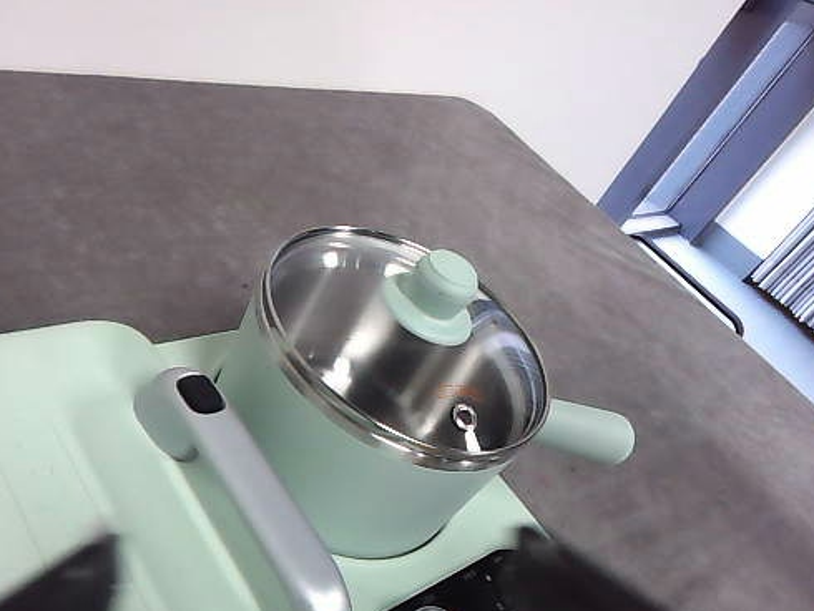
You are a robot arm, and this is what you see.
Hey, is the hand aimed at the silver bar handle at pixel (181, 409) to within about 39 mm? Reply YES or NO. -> NO
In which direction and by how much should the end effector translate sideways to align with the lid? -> 33 mm to the right
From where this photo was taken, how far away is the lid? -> roughly 357 mm
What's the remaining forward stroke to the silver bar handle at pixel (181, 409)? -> roughly 185 mm
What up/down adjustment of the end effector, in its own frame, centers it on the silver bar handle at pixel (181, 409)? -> 55 mm down
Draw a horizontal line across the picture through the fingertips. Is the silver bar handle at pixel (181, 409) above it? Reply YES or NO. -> YES
